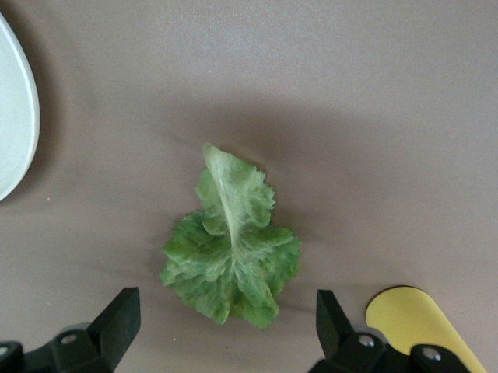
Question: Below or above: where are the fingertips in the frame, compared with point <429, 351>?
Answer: In the frame, the fingertips are above point <429, 351>.

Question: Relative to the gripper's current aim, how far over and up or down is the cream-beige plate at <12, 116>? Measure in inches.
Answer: I'd say 6.8 inches to the left and 4.2 inches up.

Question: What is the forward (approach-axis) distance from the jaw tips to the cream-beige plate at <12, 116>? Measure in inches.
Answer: Estimated 3.1 inches.

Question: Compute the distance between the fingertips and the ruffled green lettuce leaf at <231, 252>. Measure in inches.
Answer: Looks like 3.4 inches.

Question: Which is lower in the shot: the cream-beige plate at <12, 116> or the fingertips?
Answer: In the shot, the fingertips appear lower than the cream-beige plate at <12, 116>.

